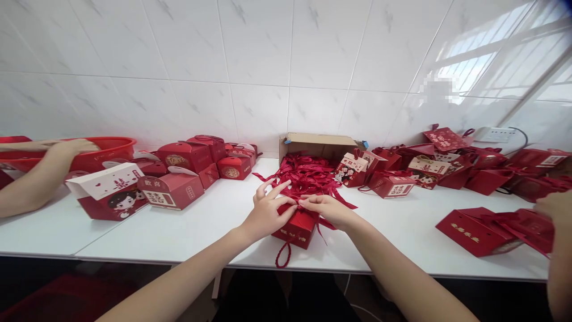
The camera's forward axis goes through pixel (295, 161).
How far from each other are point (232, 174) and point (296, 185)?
0.256 metres

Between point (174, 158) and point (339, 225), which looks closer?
point (339, 225)

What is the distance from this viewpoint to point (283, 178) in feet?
1.796

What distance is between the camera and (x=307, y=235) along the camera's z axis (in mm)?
271

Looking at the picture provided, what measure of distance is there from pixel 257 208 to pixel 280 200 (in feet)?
0.156

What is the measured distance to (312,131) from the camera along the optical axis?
2.329 feet

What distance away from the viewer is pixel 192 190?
0.413m

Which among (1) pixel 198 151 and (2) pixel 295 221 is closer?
(2) pixel 295 221

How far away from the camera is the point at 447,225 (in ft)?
1.177

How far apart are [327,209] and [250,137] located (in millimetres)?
638

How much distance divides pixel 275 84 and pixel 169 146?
50.1 cm

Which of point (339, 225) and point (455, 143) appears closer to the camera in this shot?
point (339, 225)

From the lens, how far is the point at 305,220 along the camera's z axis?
11.06 inches

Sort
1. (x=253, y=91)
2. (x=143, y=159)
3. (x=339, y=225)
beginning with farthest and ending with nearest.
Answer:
(x=253, y=91)
(x=143, y=159)
(x=339, y=225)

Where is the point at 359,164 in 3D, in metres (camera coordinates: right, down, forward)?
(0.240, 0.014, 0.527)

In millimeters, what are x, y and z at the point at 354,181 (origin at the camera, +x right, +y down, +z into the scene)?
(224, 103, 537)

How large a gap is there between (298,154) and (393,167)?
1.388 ft

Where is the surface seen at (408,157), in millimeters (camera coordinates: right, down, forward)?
(600, -27, 747)

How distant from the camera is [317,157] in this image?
0.674 m

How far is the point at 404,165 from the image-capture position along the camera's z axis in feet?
2.541

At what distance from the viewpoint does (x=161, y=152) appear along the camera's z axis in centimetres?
40.1

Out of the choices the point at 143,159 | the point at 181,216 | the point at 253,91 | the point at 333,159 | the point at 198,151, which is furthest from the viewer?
the point at 333,159

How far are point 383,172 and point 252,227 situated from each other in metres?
0.482
